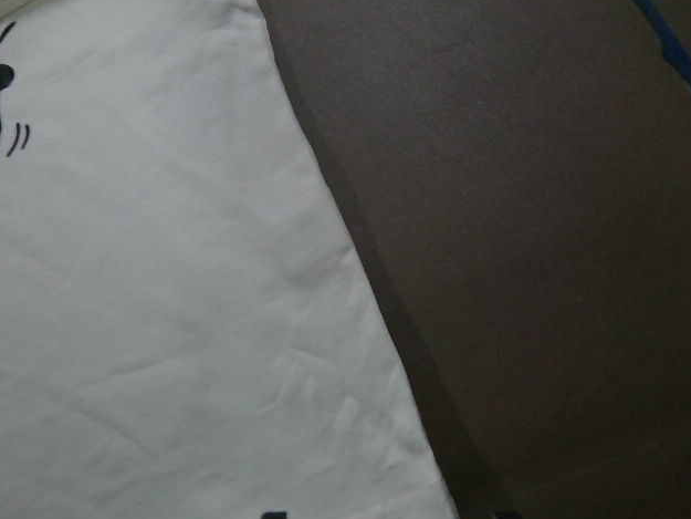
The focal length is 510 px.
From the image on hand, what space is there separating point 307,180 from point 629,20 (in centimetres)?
16.8

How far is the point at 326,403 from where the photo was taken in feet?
0.728

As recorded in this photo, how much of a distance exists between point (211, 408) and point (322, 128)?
14.4 cm

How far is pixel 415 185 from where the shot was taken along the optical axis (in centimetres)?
23.9

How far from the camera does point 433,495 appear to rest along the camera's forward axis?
203 mm

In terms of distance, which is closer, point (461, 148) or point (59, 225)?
point (461, 148)

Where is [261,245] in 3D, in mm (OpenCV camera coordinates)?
(-40, -7, 245)

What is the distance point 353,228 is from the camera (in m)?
0.241

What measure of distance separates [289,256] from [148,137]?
10.6 centimetres

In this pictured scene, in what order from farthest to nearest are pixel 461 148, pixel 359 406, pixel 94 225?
pixel 94 225 > pixel 461 148 > pixel 359 406

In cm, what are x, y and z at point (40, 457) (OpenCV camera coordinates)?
(-14.5, 9.4, 24.3)

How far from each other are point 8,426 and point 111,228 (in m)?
0.109

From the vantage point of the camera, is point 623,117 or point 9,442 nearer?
point 623,117

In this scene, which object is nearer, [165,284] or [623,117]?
[623,117]

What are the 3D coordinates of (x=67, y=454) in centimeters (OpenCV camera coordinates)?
(-13.1, 9.2, 24.1)

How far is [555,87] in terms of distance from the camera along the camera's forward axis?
0.774 ft

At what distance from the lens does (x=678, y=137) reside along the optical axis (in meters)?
0.220

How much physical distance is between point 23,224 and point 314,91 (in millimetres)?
172

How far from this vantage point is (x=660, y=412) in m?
0.196

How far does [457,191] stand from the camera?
9.21 inches

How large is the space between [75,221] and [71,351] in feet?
0.223

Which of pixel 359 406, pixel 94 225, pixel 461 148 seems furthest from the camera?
pixel 94 225

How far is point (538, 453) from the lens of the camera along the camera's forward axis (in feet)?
0.662
